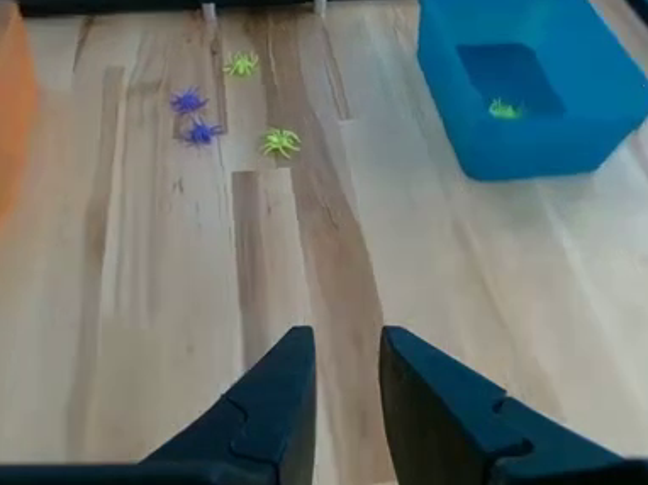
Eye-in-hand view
Should the gripper move down or up in the image if it needs to close in on the yellow-green plastic spider at (241, 66)?
A: up
B: down
-> A
Is the yellow-green plastic spider at (241, 66) to the left of the tool center point of the end effector?
A: Yes
B: No
-> A
The yellow-green plastic spider at (241, 66) remains still. In the picture, must the green spider at (282, 141) travel down or up to get to it?
A: down
B: up
-> B
where is the green spider at (282, 141) relative to the purple spider at (187, 102) in camera left/right, up/down, forward/back terms?
A: 3 in right, then 1 in up, then 1 in back
B: 3 in right, then 1 in down, then 1 in back
C: 3 in left, then 1 in down, then 1 in back
D: 3 in left, then 1 in up, then 1 in back
-> B
